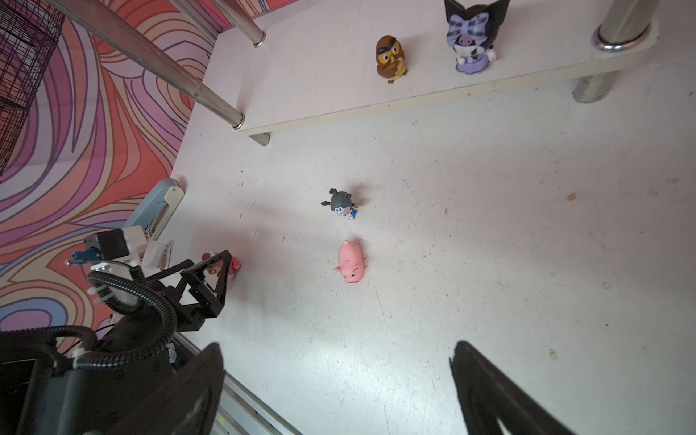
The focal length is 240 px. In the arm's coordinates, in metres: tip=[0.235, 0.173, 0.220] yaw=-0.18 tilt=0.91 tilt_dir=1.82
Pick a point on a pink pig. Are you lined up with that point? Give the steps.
Pink pig: pixel (351, 266)
Going straight down, the gripper lands at: (427, 326)
Error right in the picture ≈ -0.081 m
Error up in the picture ≈ 0.064 m
Picture right, in the arm's axes = (cos(yaw), sin(yaw)) = (cos(-0.18), sin(-0.18)) = (0.984, -0.179)
Picture up, in the arm's axes = (-sin(yaw), cos(yaw)) = (0.179, 0.984)
Move = error right × picture right + error up × picture up = -0.081 × (0.984, -0.179) + 0.064 × (0.179, 0.984) = (-0.068, 0.077) m
New position = tip + move = (0.235, 0.173) + (-0.068, 0.077) = (0.167, 0.250) m
Distance to move = √((-0.068)² + 0.077²) = 0.103 m
Lined up (within 0.02 m)? 0.103 ≥ 0.02, so no
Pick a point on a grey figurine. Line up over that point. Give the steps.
Grey figurine: pixel (342, 204)
Going straight down, the gripper lands at: (427, 326)
Error right in the picture ≈ -0.086 m
Error up in the picture ≈ 0.138 m
Picture right, in the arm's axes = (cos(yaw), sin(yaw)) = (cos(-0.18), sin(-0.18)) = (0.984, -0.179)
Picture up, in the arm's axes = (-sin(yaw), cos(yaw)) = (0.179, 0.984)
Move = error right × picture right + error up × picture up = -0.086 × (0.984, -0.179) + 0.138 × (0.179, 0.984) = (-0.060, 0.151) m
New position = tip + move = (0.235, 0.173) + (-0.060, 0.151) = (0.175, 0.324) m
Distance to move = √((-0.060)² + 0.151²) = 0.162 m
Lined up before the move (within 0.02 m)? 0.162 ≥ 0.02, so no
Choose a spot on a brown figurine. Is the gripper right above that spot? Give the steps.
Brown figurine: pixel (390, 53)
Going straight down, the gripper lands at: (427, 326)
Error right in the picture ≈ 0.008 m (as if seen from straight overhead; perspective puts the point's pixel left of the landing spot)
Error up in the picture ≈ 0.257 m
Picture right, in the arm's axes = (cos(yaw), sin(yaw)) = (cos(-0.18), sin(-0.18)) = (0.984, -0.179)
Picture up, in the arm's axes = (-sin(yaw), cos(yaw)) = (0.179, 0.984)
Move = error right × picture right + error up × picture up = 0.008 × (0.984, -0.179) + 0.257 × (0.179, 0.984) = (0.054, 0.251) m
New position = tip + move = (0.235, 0.173) + (0.054, 0.251) = (0.289, 0.424) m
Distance to move = √(0.054² + 0.251²) = 0.257 m
Lined up (within 0.02 m)? 0.257 ≥ 0.02, so no
